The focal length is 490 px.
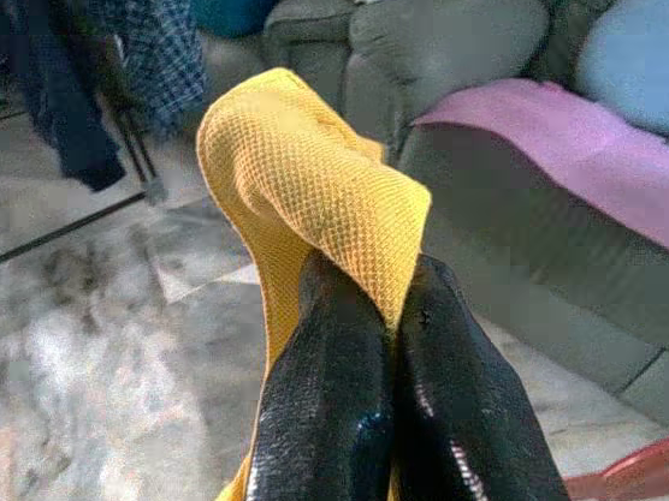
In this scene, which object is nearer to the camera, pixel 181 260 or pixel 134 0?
pixel 134 0

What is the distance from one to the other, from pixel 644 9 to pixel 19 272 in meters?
1.400

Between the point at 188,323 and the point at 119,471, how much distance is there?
307 mm

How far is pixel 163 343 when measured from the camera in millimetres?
969

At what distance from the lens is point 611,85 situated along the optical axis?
0.963 meters

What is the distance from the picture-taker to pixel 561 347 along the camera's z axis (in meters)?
0.956

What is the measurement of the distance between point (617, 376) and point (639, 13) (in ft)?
2.298

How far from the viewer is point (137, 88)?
0.813m

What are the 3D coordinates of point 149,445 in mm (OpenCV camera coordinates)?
(-311, 329, 820)

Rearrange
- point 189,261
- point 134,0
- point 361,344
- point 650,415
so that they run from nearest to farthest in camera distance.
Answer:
point 361,344 → point 134,0 → point 650,415 → point 189,261

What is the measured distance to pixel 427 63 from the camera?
33.66 inches

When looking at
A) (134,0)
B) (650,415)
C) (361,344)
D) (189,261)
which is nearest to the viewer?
(361,344)

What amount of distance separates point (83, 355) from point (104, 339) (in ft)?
0.150

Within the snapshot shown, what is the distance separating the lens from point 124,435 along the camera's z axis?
0.828 m

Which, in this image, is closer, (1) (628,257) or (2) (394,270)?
(2) (394,270)

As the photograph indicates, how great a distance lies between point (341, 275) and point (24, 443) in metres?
0.952

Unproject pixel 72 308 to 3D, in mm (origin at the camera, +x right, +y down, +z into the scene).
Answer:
(-545, 120, 1011)

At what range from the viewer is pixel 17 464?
2.569 ft

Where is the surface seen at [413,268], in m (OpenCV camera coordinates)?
(0.012, 0.003, 0.071)

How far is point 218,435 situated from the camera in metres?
0.842

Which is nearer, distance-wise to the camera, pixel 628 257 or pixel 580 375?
pixel 628 257

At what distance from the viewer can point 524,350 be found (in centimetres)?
104.4

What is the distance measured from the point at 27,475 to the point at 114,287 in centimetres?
40.0
